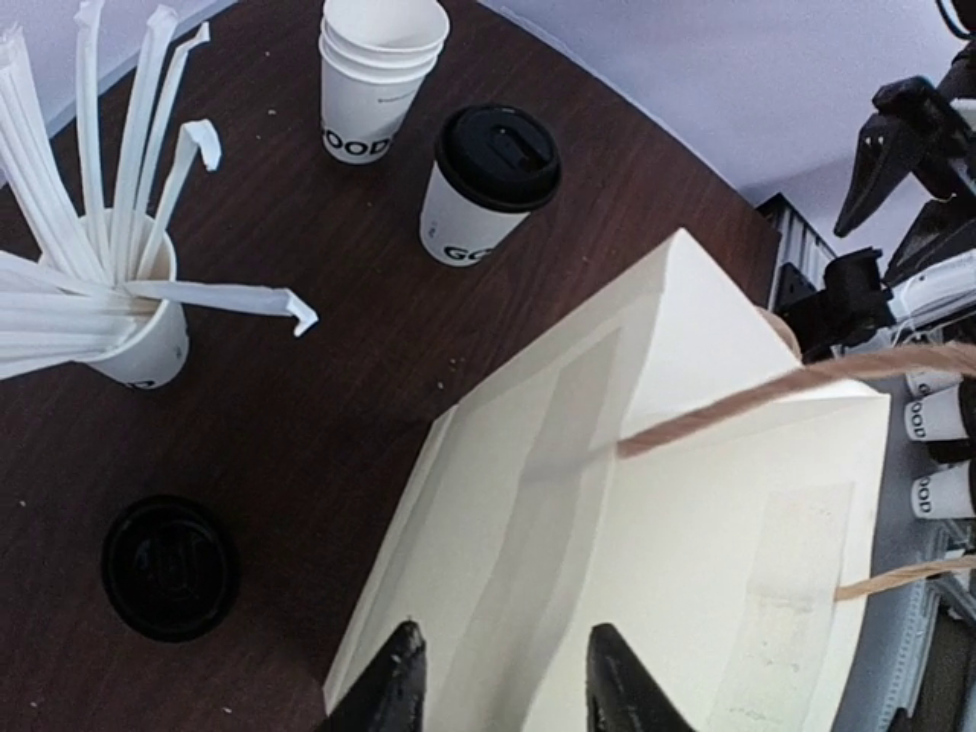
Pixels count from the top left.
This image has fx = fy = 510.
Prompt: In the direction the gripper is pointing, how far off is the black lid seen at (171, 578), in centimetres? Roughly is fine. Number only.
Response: 12

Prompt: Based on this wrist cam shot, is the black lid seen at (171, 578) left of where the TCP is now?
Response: yes

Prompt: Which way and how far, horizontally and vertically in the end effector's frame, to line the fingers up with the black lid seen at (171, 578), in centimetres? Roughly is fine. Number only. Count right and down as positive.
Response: (-21, 13)

